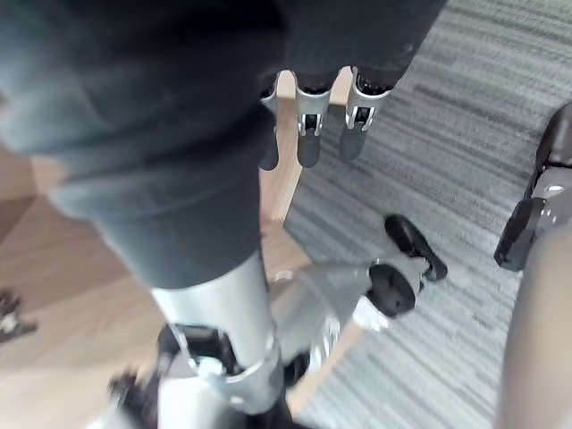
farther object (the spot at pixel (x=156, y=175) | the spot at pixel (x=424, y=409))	The spot at pixel (x=424, y=409)
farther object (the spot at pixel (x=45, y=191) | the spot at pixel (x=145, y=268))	The spot at pixel (x=45, y=191)
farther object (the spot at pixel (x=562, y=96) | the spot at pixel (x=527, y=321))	The spot at pixel (x=562, y=96)
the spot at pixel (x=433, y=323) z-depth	735 millimetres
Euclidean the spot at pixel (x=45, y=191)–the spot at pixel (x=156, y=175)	872 millimetres
